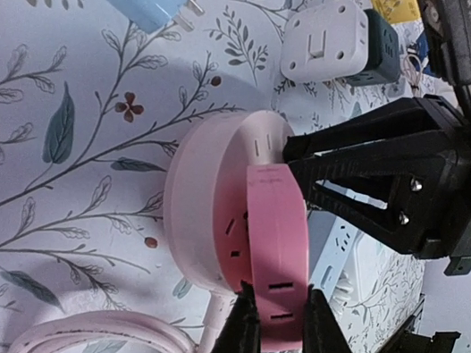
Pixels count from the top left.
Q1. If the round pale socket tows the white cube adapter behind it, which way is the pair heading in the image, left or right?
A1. left

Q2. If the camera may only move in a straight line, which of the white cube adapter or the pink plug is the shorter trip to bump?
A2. the pink plug

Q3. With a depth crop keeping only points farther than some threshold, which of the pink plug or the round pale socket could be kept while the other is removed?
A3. the round pale socket

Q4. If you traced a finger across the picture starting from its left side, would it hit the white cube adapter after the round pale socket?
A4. yes

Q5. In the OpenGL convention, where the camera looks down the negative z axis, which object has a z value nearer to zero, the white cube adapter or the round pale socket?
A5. the round pale socket

